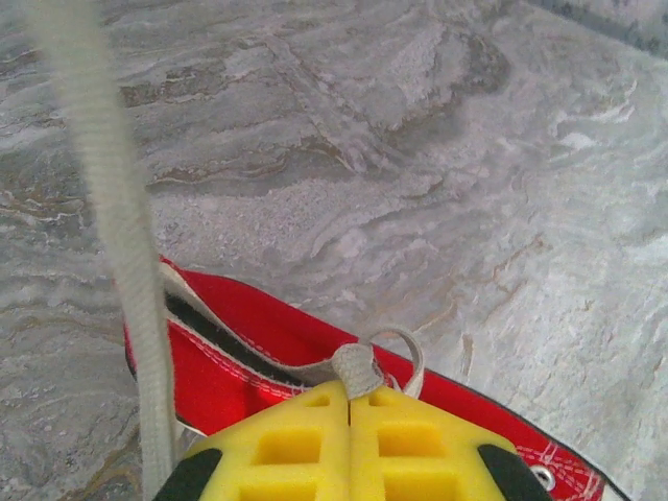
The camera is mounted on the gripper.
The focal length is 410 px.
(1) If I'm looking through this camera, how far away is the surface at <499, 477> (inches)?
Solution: 2.2
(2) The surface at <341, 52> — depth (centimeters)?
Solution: 38.0
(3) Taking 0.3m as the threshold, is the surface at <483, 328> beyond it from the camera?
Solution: Nope
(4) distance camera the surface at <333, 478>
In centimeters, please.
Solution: 5.7
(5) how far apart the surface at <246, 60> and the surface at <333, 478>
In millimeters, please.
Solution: 366
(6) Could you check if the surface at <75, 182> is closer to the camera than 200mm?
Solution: Nope
